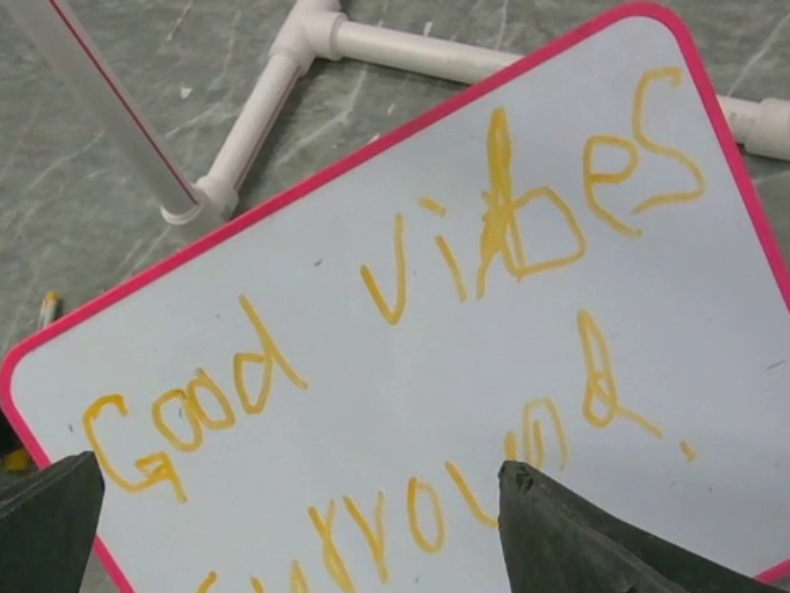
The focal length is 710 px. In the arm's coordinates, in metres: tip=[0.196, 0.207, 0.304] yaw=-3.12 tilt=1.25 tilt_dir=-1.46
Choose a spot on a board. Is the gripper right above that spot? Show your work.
Board: pixel (503, 298)
Going straight down, the gripper lands at: (434, 582)
Gap right in the picture ≈ 0.048 m
Gap up in the picture ≈ 0.118 m
Picture right, in the arm's axes = (cos(yaw), sin(yaw)) = (cos(-3.12), sin(-3.12)) = (-1.000, -0.022)
Picture up, in the arm's axes = (-sin(yaw), cos(yaw)) = (0.022, -1.000)
Move = gap right × picture right + gap up × picture up = 0.048 × (-1.000, -0.022) + 0.118 × (0.022, -1.000) = (-0.045, -0.119) m
New position = tip + move = (0.196, 0.207) + (-0.045, -0.119) = (0.151, 0.088) m
Distance to move = √((-0.045)² + (-0.119)²) = 0.127 m
Lined up (within 0.02 m)? 0.127 ≥ 0.02, so no
